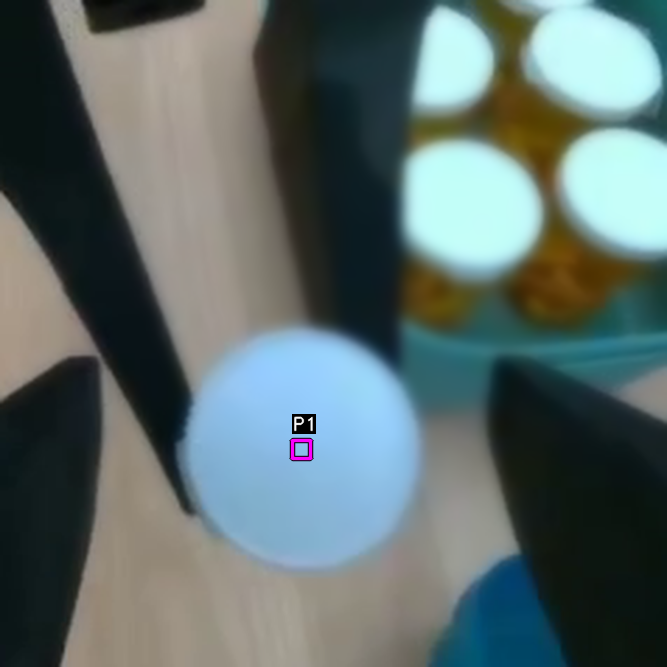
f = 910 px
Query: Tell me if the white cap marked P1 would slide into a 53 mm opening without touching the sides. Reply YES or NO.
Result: YES
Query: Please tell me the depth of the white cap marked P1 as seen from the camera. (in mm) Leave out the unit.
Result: 100
